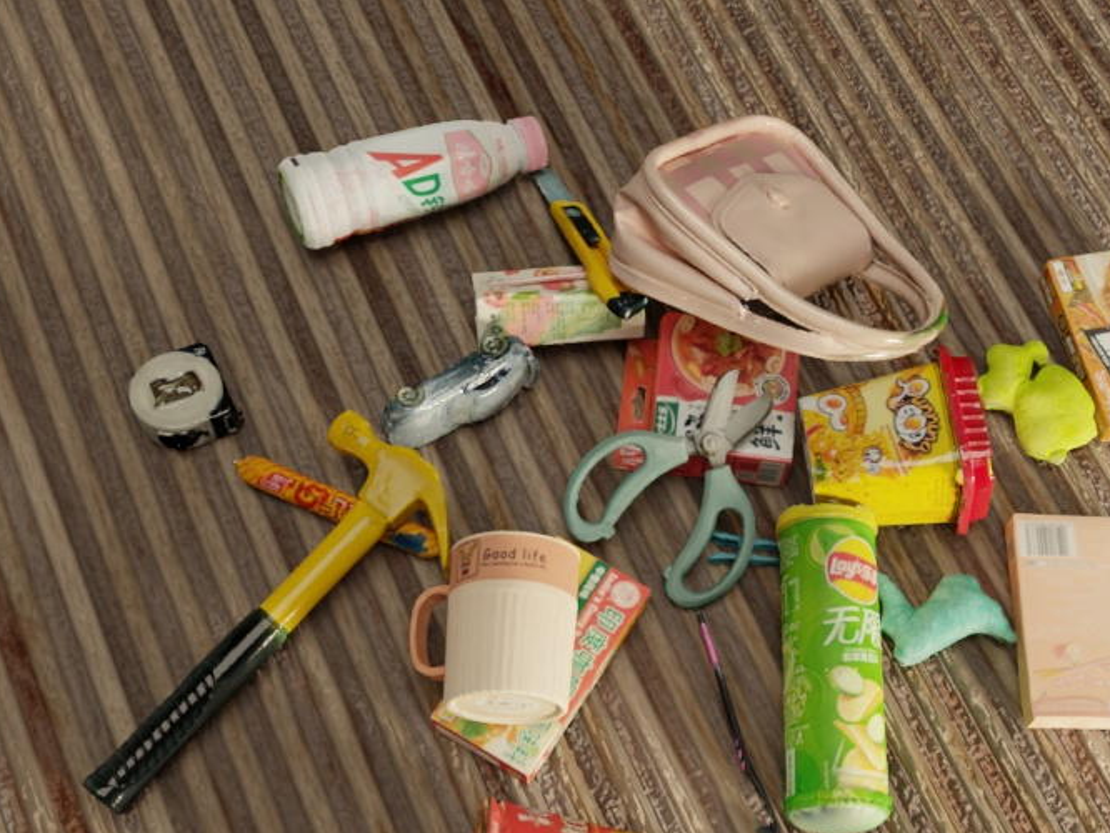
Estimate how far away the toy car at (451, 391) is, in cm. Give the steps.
Edges: (386, 438), (533, 351)
Actual size ≈ 12.1 cm
Size in the image = sqrt((533 - 386)^2 + (438 - 351)^2) = 171 px
Focal length ≈ 1530 px
Depth = focal length * actual size / size in the image = 1530 * 12.1 / 171 = 108.3 cm
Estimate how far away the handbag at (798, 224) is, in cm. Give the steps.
Edges: (621, 187), (946, 324)
Actual size ≈ 25.2 cm
Size in the image = sqrt((946 - 621)^2 + (324 - 187)^2) = 353 px
Depth = focal length * actual size / size in the image = 1530 * 25.2 / 353 = 109.2 cm
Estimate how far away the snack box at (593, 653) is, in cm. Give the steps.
Edges: (606, 562), (479, 754)
Actual size ≈ 15.6 cm
Size in the image = sqrt((606 - 479)^2 + (754 - 562)^2) = 230 px
Depth = focal length * actual size / size in the image = 1530 * 15.6 / 230 = 103.8 cm
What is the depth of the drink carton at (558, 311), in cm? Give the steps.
Edges: (474, 328), (647, 315)
Actual size ≈ 12.7 cm
Size in the image = sqrt((647 - 474)^2 + (328 - 315)^2) = 173 px
Depth = focal length * actual size / size in the image = 1530 * 12.7 / 173 = 112.3 cm
